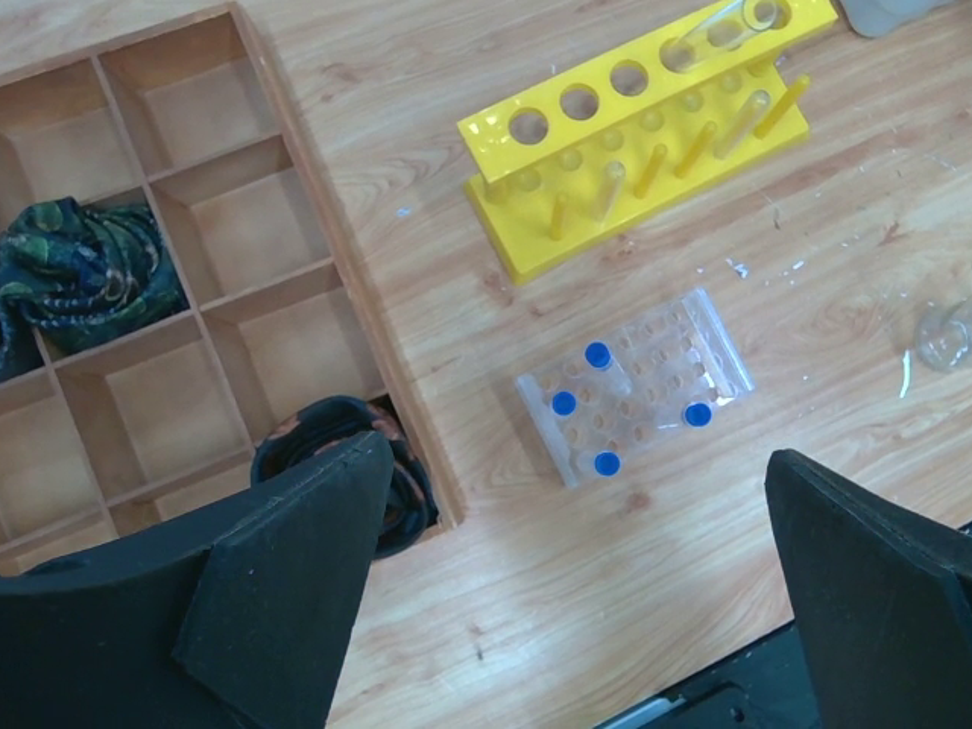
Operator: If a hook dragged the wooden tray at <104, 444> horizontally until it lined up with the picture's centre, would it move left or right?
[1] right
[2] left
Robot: 1
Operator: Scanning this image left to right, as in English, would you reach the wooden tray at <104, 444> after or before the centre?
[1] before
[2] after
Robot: 1
